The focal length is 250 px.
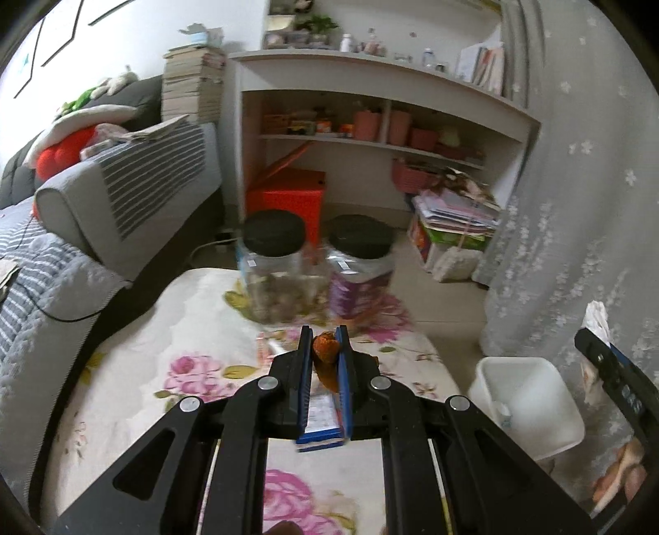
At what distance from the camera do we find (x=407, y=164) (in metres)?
1.010

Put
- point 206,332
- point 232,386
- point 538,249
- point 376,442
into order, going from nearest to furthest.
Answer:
1. point 376,442
2. point 232,386
3. point 206,332
4. point 538,249

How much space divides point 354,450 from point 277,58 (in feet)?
2.788

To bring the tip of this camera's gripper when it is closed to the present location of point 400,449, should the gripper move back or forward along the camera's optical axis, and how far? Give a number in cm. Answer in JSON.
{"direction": "back", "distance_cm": 8.4}

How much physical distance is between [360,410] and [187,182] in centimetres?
88.9

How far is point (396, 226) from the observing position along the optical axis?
126.6 cm

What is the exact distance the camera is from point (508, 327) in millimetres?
555

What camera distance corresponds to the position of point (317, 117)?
33.79 inches

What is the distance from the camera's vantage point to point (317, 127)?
85.9 centimetres

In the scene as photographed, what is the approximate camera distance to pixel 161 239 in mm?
640

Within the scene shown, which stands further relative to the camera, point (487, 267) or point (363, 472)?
point (487, 267)

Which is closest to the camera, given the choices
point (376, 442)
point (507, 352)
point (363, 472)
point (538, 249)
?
point (363, 472)

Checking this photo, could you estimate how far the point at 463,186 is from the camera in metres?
0.785

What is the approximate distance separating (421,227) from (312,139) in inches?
23.16

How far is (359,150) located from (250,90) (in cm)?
60.9

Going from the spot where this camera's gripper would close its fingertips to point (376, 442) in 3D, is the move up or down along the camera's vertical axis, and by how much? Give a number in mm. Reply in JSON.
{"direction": "down", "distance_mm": 178}

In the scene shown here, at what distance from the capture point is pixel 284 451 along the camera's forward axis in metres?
0.245

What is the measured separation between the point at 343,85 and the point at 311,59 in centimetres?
11.9

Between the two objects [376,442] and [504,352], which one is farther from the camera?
[504,352]

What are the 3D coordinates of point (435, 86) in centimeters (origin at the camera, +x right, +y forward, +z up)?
(32.0, 54.2, 54.3)

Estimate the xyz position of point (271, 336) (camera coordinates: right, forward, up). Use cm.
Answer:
(-8.4, 37.7, -10.0)

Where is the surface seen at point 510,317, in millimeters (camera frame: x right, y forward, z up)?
(503, 547, -123)

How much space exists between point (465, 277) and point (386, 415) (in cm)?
102.5

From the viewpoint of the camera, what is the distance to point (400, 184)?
1.012 m

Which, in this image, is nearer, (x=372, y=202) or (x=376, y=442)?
(x=376, y=442)

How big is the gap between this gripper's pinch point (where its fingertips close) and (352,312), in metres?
0.232

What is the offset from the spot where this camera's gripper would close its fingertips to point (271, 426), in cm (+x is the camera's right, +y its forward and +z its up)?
(-1.5, -6.8, -1.0)
